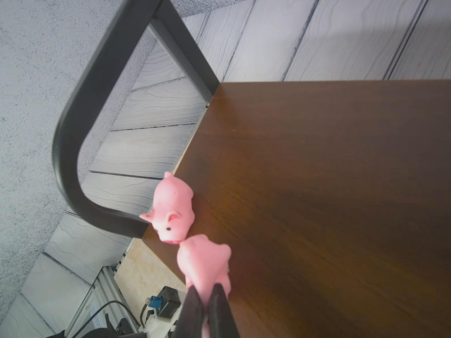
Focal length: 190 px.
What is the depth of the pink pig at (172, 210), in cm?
13.6
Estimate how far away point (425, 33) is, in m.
0.259
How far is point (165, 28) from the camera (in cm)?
13.3
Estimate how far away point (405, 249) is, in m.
0.083
